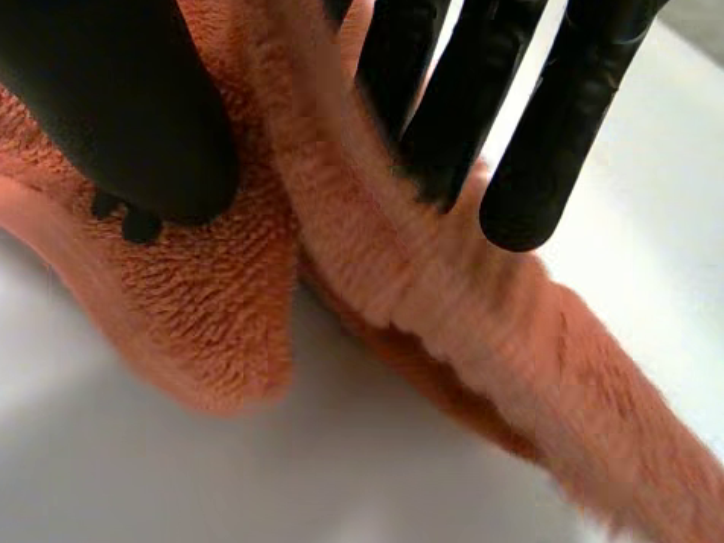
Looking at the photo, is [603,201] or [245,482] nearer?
[245,482]

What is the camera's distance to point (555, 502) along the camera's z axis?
5.91 inches

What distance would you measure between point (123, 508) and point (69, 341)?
0.116ft

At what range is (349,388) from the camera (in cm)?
14.1

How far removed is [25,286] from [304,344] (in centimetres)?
6.2

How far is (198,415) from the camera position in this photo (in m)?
0.12

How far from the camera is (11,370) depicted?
11.2cm

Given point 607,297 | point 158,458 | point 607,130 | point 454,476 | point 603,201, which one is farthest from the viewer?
point 607,130

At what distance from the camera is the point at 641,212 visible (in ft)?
0.91

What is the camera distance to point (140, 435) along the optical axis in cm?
11.5

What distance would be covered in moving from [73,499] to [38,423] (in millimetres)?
16

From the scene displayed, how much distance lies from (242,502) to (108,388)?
0.113ft

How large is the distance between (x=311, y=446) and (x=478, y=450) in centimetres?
4.4

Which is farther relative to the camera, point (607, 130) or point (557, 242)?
point (607, 130)

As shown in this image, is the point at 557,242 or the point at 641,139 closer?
the point at 557,242

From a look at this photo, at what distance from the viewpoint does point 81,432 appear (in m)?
0.11

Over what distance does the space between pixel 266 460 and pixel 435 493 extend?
39 mm

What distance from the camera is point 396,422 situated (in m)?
0.14

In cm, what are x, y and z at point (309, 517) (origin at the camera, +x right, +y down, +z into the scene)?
(-1.0, 4.9, 12.1)

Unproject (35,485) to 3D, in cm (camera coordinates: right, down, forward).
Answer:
(-5.7, 3.7, 10.3)

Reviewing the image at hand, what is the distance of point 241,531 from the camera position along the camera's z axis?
0.11 metres

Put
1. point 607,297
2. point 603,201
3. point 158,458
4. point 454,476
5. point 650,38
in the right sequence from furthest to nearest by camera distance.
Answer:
1. point 650,38
2. point 603,201
3. point 607,297
4. point 454,476
5. point 158,458

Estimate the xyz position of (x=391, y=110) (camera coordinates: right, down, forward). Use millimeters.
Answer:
(6, -35, 130)
